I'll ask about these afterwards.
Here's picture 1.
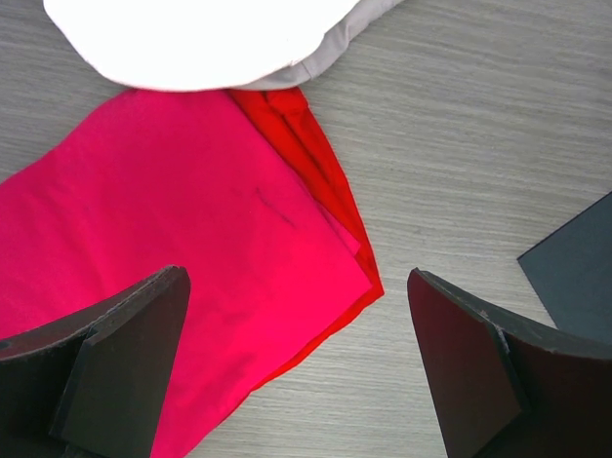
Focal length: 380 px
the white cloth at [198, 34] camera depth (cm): 25.2
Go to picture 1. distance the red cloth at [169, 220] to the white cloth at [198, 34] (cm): 12.6
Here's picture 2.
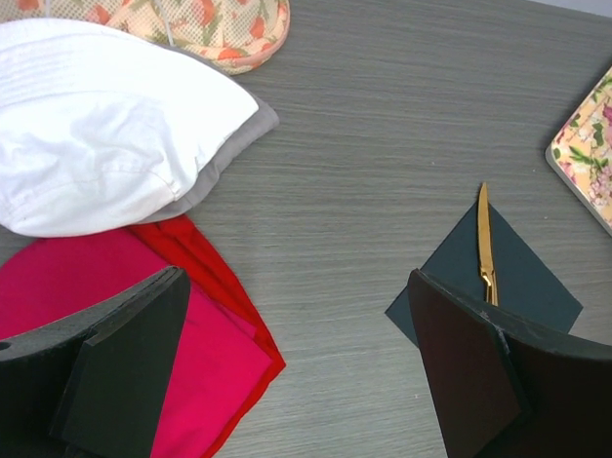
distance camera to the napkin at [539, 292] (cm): 46.9
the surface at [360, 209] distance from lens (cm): 42.3
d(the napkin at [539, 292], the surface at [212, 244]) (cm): 39.8
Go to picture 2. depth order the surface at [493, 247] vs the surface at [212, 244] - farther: surface at [493, 247]
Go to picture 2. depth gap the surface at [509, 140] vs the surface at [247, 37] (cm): 9.8
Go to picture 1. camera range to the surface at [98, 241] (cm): 26.6
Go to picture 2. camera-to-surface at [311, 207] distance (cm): 40.8
